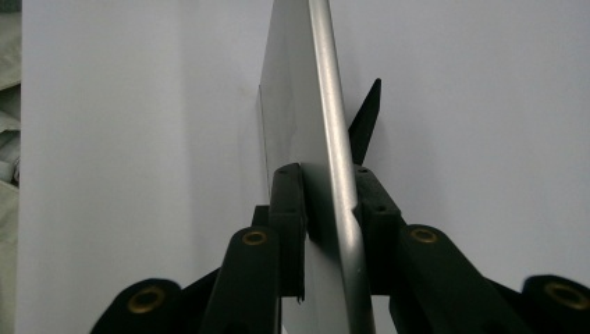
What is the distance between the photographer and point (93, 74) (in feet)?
0.76

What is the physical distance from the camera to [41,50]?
232 millimetres

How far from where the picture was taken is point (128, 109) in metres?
0.23

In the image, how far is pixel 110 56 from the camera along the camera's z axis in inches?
9.23

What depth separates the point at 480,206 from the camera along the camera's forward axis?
234 mm

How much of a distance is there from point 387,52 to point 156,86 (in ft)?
0.62

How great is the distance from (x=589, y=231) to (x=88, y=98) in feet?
1.32

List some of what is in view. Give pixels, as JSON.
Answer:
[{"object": "black back leg", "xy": [365, 118]}]

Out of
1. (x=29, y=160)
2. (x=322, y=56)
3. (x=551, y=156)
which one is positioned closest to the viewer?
(x=322, y=56)

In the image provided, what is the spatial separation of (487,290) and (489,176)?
220mm

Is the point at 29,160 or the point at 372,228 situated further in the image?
the point at 29,160

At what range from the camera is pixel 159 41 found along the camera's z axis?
239mm

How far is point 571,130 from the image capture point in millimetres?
250

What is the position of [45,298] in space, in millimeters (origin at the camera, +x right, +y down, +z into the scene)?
(-170, 89, 205)

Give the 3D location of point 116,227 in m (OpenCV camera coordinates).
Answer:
(-0.127, 0.043, 0.215)

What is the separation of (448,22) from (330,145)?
0.25m

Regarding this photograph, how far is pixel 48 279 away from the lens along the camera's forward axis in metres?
0.21

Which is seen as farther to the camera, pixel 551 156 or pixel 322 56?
pixel 551 156
